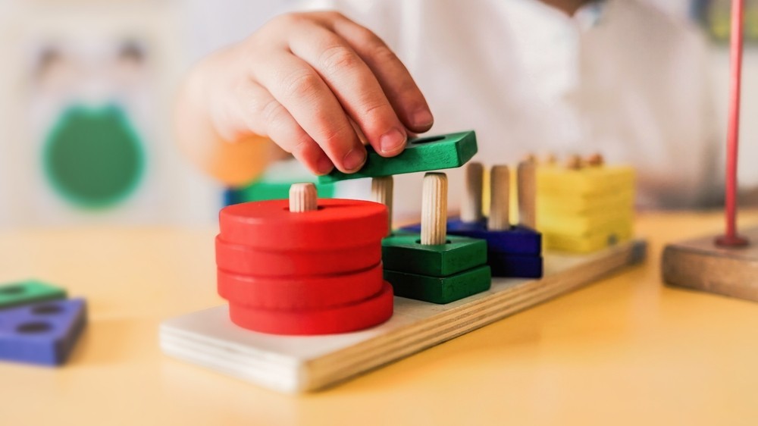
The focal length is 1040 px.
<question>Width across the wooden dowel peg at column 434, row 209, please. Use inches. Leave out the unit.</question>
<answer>0.4</answer>
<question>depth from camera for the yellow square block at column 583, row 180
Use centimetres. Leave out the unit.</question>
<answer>53.8</answer>
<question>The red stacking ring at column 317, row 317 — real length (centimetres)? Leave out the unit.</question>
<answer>6.1</answer>
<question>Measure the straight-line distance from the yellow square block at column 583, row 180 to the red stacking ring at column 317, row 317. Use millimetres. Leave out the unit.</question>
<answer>201</answer>
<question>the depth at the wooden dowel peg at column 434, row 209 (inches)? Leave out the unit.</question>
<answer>17.8</answer>
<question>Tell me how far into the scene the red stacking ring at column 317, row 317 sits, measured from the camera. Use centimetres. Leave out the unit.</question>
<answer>39.5</answer>
